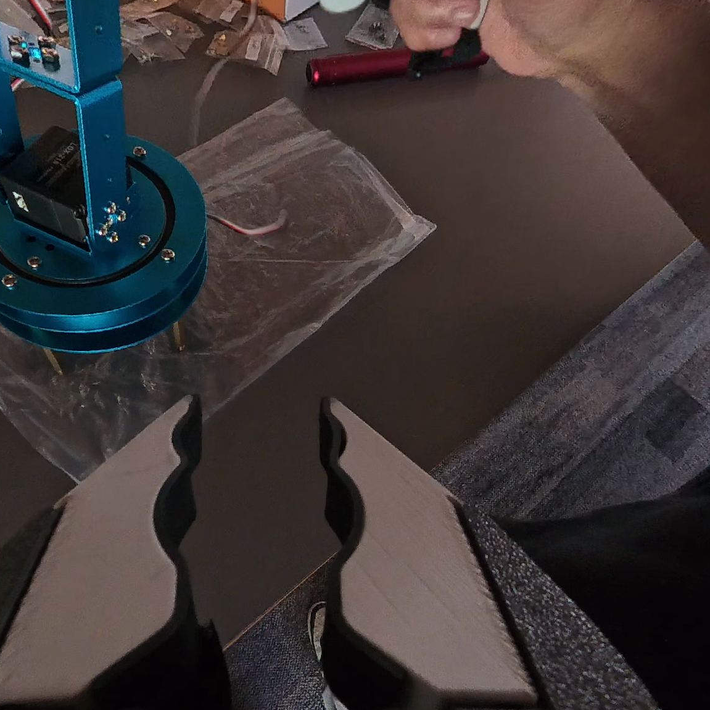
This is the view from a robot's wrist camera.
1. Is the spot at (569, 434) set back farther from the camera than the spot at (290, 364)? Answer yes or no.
yes
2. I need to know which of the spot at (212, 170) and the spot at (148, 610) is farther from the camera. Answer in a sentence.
I think the spot at (212, 170).
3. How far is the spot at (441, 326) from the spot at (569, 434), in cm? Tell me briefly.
148.7 cm
